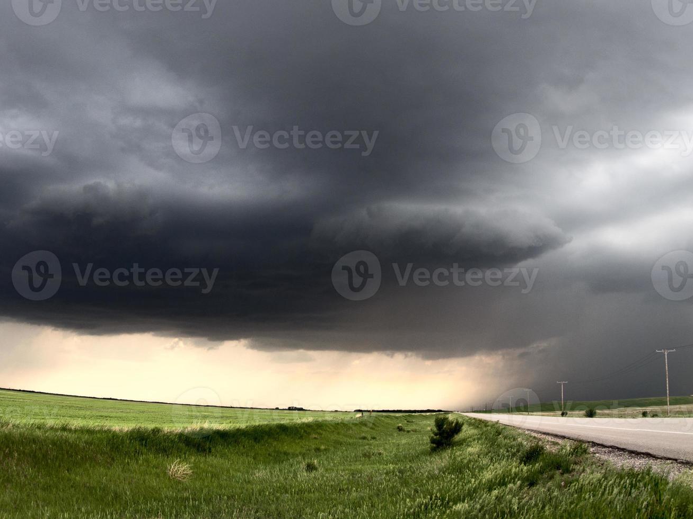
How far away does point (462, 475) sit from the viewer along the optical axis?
390 inches

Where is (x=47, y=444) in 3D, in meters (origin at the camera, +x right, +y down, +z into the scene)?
(-6.98, 4.34, 11.84)

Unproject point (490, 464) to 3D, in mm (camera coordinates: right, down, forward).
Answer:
(3022, 4301, 10435)

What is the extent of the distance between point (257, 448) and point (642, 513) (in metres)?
16.3

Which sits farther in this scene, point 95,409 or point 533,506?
point 95,409

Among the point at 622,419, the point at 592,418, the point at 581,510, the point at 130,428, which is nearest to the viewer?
the point at 581,510

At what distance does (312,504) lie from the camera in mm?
8870

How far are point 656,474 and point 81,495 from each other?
9.89m

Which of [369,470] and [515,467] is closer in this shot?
[515,467]

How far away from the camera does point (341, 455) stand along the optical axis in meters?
19.0

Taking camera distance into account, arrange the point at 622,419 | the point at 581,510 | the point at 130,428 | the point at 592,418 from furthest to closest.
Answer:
the point at 592,418 > the point at 622,419 > the point at 130,428 > the point at 581,510

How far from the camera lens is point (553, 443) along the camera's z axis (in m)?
15.5

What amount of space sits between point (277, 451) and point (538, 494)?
1543 centimetres

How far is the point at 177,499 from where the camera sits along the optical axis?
9.80 metres

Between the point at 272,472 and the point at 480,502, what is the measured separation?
846cm

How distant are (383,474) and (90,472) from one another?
6702 mm

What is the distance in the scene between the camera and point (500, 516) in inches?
246

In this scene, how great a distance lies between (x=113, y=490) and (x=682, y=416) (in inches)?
1505

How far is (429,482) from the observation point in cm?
983

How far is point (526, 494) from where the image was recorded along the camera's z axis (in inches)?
276

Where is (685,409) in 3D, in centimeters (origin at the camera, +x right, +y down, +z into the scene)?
(5244, 2324, 7690)

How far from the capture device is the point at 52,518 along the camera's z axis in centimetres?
789
